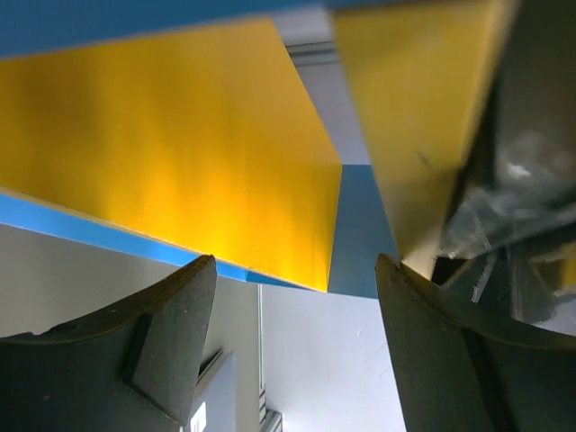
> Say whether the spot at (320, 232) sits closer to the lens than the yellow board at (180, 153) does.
no
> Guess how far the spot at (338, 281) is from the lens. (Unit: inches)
about 19.7 inches
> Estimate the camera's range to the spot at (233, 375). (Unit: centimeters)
about 52.0 centimeters
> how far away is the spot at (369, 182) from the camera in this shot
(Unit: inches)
about 21.2 inches
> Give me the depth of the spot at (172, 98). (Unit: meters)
about 0.185 meters
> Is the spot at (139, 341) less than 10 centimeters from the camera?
yes
